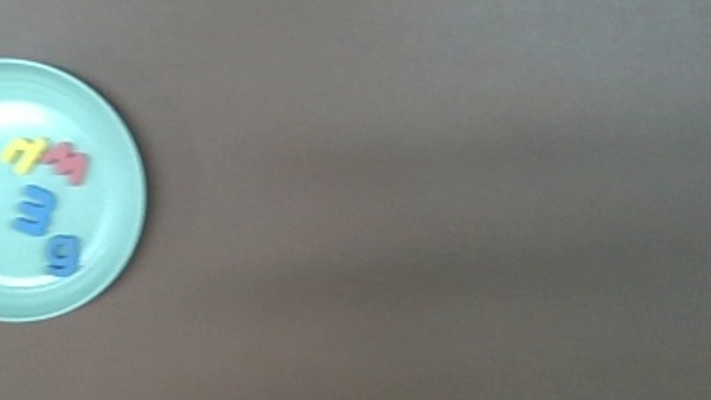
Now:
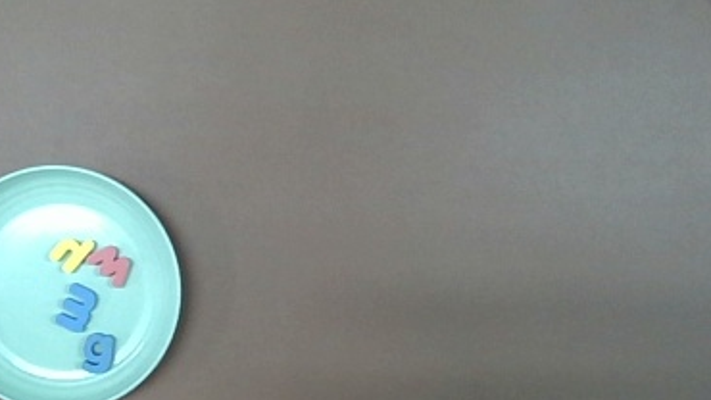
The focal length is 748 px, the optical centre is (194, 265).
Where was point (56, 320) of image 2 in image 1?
[14, 225]
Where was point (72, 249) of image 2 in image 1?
[22, 148]
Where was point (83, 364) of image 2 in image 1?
[48, 268]
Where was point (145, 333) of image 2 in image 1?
[109, 231]
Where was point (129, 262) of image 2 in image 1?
[86, 158]
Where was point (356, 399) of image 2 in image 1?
[330, 279]
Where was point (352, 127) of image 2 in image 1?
out of view
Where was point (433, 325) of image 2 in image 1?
[404, 199]
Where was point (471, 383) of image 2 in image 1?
[444, 254]
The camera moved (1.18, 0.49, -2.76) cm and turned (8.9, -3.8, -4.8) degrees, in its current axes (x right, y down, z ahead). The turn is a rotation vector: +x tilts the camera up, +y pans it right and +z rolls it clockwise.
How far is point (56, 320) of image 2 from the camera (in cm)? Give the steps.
Same point in image 1: (14, 225)
Lens distortion: small
Without the rotation = (14, 225) rotated by (-8.9, 3.8, 4.8) degrees = (64, 328)
Parallax in x = 64 - 56 = 8 px, too small to triangulate
Depth ≈ 61.4 cm
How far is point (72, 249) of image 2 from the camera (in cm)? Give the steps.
Same point in image 1: (22, 148)
Lens distortion: small
Without the rotation = (22, 148) rotated by (-8.9, 3.8, 4.8) degrees = (81, 254)
Parallax in x = 81 - 72 = 9 px, too small to triangulate
Depth ≈ 60.8 cm
